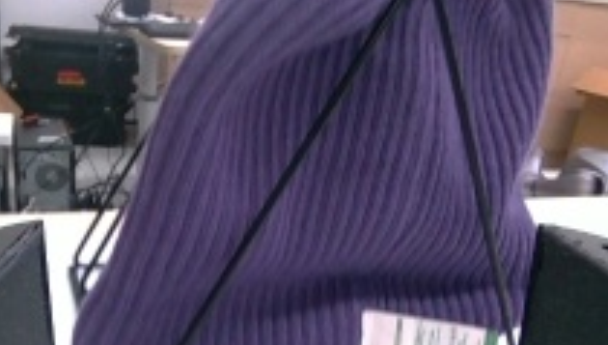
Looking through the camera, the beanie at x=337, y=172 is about 23.5 centimeters away.
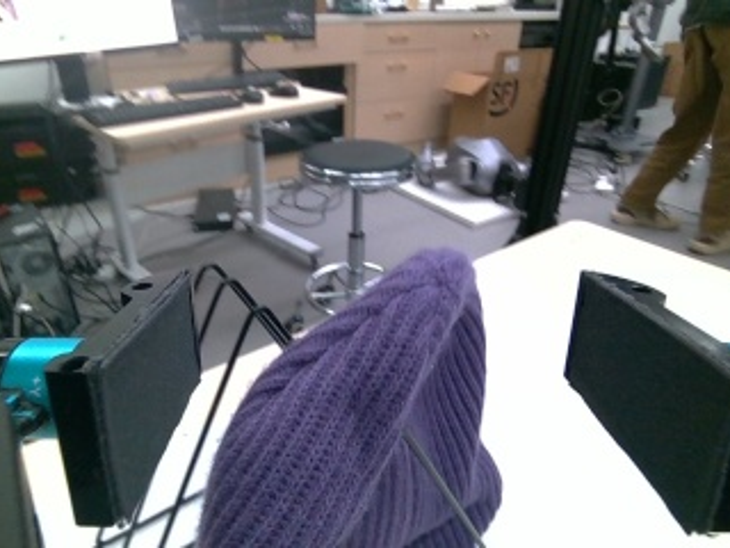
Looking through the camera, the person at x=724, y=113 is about 190.9 centimeters away.
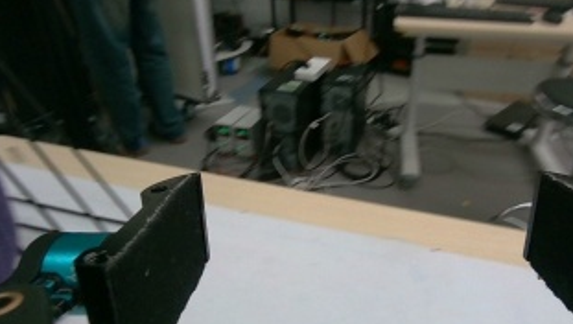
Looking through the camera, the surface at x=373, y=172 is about 168.3 centimeters away.
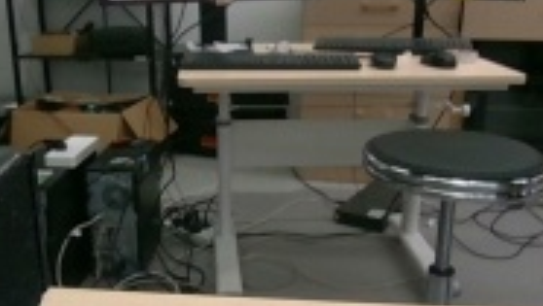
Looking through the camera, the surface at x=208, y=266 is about 192.8 centimeters away.
